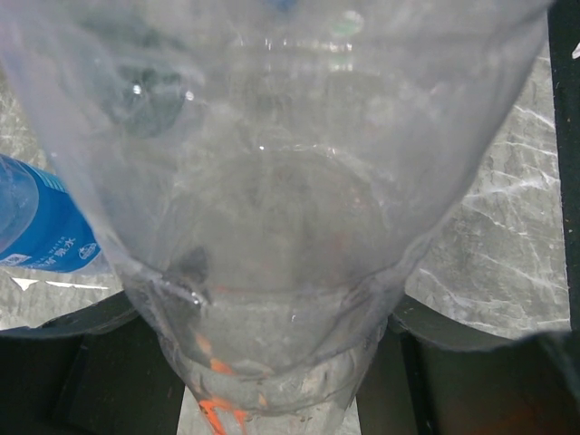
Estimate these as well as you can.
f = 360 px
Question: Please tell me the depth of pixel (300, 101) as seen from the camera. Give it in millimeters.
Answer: Its depth is about 294 millimeters.

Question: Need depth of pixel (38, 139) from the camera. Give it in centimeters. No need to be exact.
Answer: It's roughly 34 centimeters from the lens.

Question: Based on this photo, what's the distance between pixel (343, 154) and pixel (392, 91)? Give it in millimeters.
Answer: I'd say 64 millimeters.

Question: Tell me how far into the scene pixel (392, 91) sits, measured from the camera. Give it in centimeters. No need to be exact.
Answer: Around 29 centimeters.

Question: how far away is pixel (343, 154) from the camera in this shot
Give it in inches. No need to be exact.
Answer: Close to 11 inches.

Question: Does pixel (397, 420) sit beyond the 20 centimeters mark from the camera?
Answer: No

